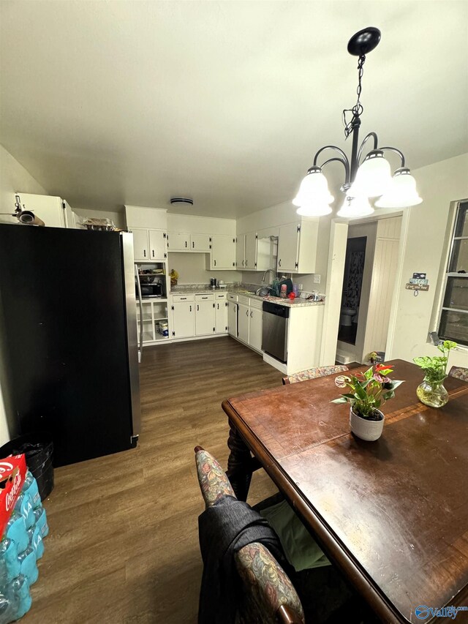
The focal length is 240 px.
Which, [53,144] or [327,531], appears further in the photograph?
[53,144]

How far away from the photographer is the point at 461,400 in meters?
1.36

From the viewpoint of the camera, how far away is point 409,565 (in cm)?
61

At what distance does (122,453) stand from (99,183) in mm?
3045

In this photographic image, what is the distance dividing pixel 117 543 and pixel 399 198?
233cm

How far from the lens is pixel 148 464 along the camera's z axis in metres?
1.90

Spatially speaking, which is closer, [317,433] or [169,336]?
[317,433]

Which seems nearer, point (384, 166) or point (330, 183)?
point (384, 166)

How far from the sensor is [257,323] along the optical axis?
13.8 ft

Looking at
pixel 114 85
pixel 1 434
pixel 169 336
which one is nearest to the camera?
pixel 114 85

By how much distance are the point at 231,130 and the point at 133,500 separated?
105 inches

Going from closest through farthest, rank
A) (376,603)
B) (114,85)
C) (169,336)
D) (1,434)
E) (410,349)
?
(376,603), (114,85), (1,434), (410,349), (169,336)

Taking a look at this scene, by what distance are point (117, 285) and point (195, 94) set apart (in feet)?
4.37

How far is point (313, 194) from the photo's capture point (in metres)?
1.23

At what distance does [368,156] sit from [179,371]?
326 cm

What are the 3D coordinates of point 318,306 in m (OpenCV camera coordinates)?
(1.23, -0.08, 3.54)

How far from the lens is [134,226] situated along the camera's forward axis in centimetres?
424

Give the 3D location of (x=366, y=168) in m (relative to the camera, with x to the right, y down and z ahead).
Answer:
(0.55, -0.59, 1.01)

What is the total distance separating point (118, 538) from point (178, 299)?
3658mm

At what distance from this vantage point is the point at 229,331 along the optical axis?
530 cm

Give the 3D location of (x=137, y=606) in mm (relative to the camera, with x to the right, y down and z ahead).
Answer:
(-441, 1338, 1110)

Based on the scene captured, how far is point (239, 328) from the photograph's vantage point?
4797 millimetres

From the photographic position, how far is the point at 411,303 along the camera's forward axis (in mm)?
2531
